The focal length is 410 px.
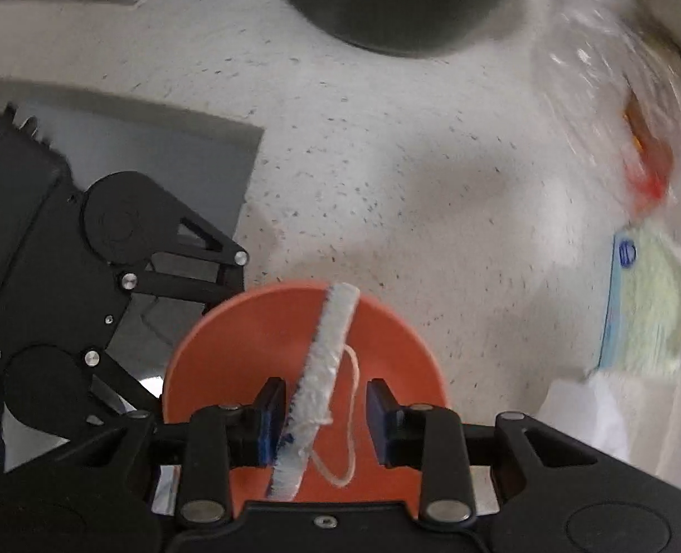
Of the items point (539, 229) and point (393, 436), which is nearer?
point (393, 436)

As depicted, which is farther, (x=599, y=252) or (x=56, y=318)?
(x=599, y=252)

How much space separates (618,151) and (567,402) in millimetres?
251

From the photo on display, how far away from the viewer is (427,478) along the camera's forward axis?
6.4cm

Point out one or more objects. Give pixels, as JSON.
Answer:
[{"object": "bowl", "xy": [241, 363]}]

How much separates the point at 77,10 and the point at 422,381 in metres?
0.363

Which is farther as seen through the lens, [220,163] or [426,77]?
[426,77]

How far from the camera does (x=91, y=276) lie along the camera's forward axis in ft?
0.493

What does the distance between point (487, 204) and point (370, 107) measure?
0.111m

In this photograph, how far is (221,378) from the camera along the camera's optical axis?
19.4 cm

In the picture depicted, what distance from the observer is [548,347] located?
0.299 metres

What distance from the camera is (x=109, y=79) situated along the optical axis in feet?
0.777

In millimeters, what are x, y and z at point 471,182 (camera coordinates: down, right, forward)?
(-70, 97, 293)

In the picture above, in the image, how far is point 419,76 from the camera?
0.957ft

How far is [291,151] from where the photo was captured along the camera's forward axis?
26.3 cm

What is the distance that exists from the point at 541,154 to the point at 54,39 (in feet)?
1.339

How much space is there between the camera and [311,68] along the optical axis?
271 mm

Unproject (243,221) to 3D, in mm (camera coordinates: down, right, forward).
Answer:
(-34, -60, 252)
